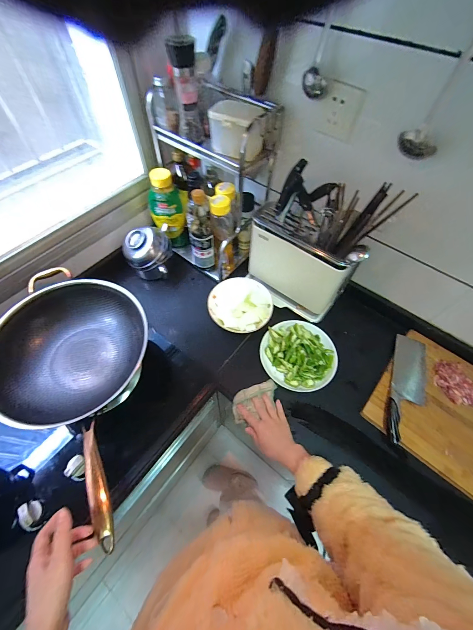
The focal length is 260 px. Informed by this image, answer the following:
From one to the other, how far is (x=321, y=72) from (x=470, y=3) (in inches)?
8.45

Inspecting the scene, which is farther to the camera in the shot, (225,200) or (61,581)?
(225,200)

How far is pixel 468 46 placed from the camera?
1.213 ft

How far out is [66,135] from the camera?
1004mm

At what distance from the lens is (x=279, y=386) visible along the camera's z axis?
658 mm

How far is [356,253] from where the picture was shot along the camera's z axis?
0.551 meters

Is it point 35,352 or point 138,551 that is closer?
point 35,352

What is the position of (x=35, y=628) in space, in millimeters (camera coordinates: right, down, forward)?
(-223, 348, 294)

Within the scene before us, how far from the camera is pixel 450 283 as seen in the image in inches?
25.01

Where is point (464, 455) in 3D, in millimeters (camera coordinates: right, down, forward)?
(505, 312, 586)

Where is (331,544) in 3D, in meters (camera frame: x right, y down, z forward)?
(0.135, 0.325, 0.375)

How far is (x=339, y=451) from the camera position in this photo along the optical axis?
24.14 inches

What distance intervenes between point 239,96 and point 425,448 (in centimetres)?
89.9

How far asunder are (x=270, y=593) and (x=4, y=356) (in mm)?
652

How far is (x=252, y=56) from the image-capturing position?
543 mm

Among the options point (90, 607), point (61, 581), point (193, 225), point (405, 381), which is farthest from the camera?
point (90, 607)

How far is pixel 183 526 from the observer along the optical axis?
120.3 centimetres

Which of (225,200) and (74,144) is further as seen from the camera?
(74,144)

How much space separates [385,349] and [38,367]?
0.869m

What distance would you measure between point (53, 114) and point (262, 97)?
2.695 ft

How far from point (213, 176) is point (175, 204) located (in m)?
0.143

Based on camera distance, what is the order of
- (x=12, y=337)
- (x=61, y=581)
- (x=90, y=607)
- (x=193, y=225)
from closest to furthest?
(x=61, y=581)
(x=12, y=337)
(x=193, y=225)
(x=90, y=607)

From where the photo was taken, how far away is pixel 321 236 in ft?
1.894
